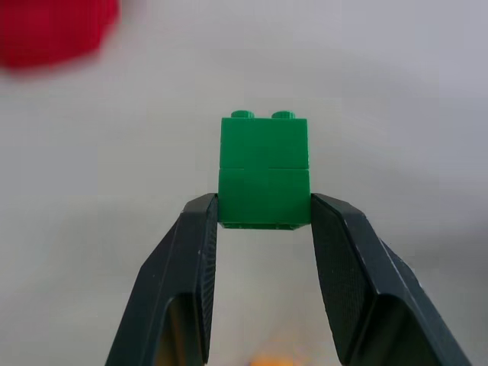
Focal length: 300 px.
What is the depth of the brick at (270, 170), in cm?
9.7
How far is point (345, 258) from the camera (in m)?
0.07
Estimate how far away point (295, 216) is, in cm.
9.5
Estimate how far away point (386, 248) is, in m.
0.07
